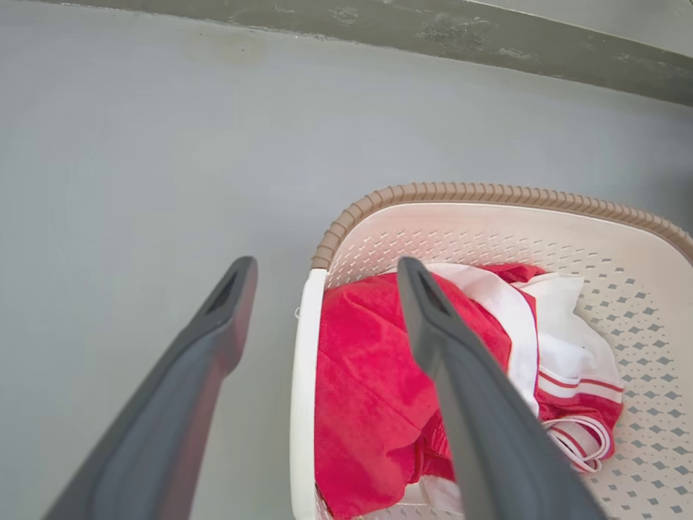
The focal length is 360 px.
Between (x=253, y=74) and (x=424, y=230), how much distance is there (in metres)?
0.26

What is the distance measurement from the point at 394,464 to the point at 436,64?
0.42 meters

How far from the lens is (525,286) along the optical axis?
28.9 centimetres

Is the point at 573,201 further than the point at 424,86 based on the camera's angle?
No

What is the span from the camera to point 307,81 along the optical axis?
371 mm

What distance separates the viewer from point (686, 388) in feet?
0.80

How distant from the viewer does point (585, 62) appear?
1.452 feet

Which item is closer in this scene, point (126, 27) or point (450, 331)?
point (450, 331)

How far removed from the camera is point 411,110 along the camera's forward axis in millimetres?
394

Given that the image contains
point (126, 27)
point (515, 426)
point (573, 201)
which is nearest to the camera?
point (515, 426)

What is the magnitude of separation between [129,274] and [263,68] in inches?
9.92

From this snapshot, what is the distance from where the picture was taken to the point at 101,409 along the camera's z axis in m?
0.25

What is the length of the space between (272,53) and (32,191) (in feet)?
0.89

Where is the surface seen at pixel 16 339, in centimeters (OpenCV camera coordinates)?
(-25.2, 6.2, 24.3)

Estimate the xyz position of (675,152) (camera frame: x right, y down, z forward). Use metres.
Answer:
(0.437, -0.144, 0.480)

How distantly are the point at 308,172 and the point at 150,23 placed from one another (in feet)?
0.79

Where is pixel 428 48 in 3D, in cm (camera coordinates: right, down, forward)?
(9.6, -24.8, 40.9)

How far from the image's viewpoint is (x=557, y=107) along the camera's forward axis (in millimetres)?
451

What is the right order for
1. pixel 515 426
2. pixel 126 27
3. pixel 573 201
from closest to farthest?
pixel 515 426 < pixel 573 201 < pixel 126 27

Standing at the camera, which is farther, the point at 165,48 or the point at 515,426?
the point at 165,48

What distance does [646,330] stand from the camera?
10.61 inches

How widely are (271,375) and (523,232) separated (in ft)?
0.72

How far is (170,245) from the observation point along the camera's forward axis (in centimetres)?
29.1
